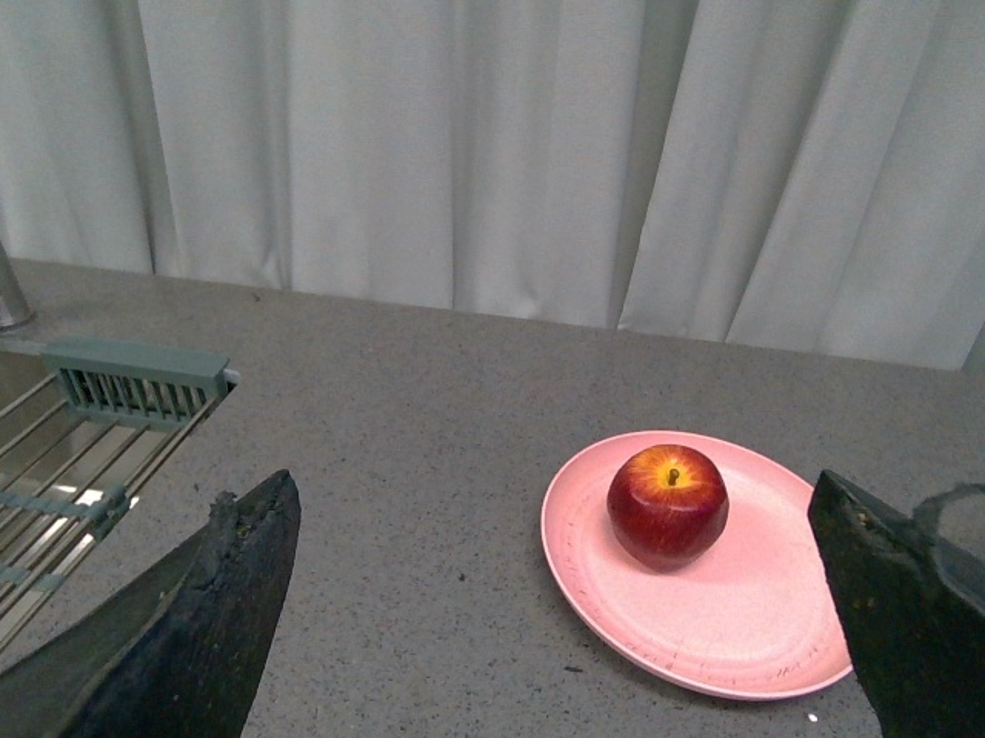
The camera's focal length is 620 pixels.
If I nudge the apple horizontally to increase its separation from the gripper, does it move left or right?
A) right
B) left
Answer: A) right
Which of the gripper's sides, left or right, faces the apple from the wrist camera's view?
A) left
B) right
Answer: B) right
